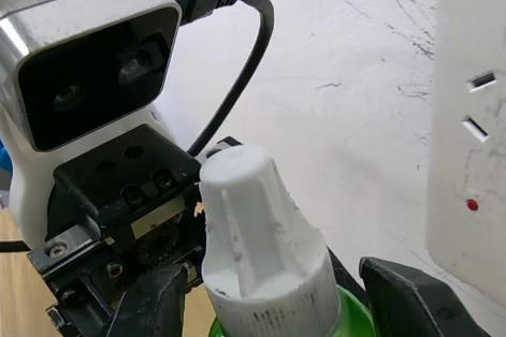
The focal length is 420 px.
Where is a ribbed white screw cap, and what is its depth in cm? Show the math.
Pixel: (257, 258)
Edges: (202, 272), (322, 236)
Apparent size = sqrt((322 - 202)^2 + (272 - 236)^2) = 125 px
Physical size ≈ 2.7 cm
Depth = focal length * physical size / apparent size = 420 * 2.7 / 125 = 9.1 cm
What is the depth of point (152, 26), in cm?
9.0
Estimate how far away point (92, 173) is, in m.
0.124
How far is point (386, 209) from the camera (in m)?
0.231
